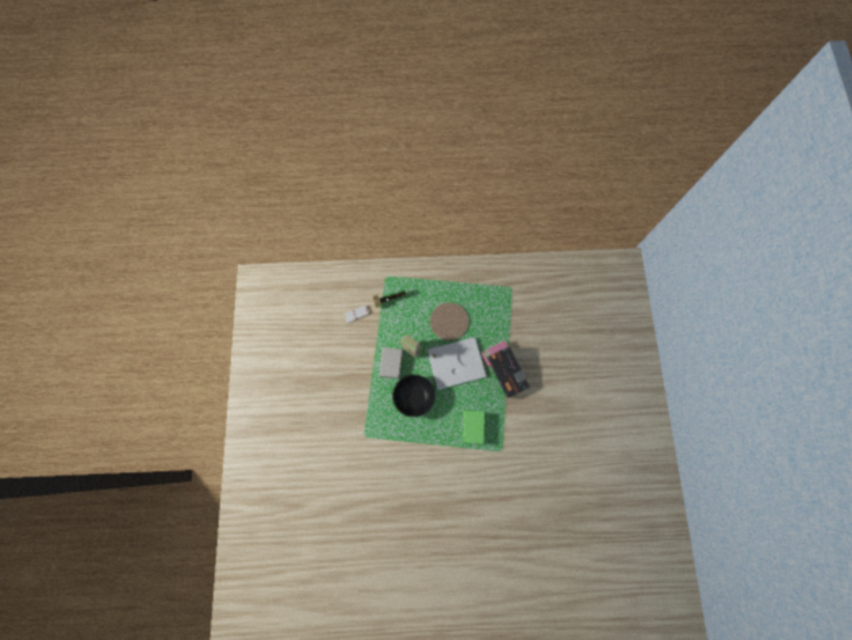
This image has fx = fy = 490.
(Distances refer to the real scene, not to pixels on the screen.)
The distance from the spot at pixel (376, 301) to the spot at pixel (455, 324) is 18.6 cm.
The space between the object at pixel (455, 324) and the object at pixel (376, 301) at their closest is 7.0 cm.
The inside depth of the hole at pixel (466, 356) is 0.5 cm.
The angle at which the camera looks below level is 74 deg.
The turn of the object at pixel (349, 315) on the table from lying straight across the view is 24 deg.
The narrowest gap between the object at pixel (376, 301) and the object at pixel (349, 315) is 1.8 cm.
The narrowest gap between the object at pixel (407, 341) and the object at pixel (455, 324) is 5.1 cm.
